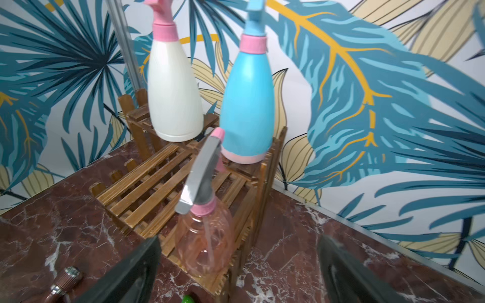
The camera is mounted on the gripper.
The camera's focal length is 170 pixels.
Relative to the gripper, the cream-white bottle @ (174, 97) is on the left.
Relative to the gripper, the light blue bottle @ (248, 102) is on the right.
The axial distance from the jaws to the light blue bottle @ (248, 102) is 6 inches.
